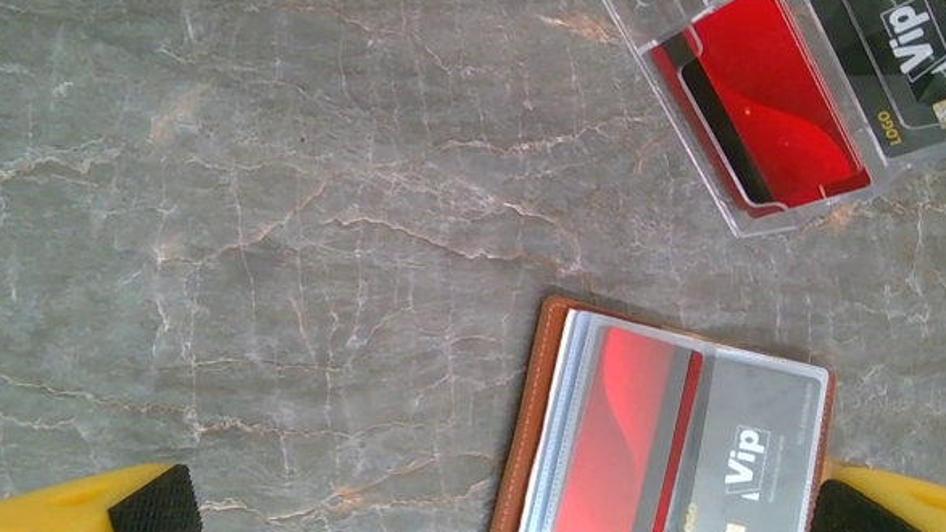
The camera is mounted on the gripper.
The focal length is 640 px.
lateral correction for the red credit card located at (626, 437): Right
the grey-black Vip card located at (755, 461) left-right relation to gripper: Right
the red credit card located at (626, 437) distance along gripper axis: 13.2 centimeters
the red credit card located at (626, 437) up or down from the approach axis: Down
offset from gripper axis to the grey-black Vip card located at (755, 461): 11.1 centimeters to the right, then 13.0 centimeters down
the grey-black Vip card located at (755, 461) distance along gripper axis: 14.6 centimeters
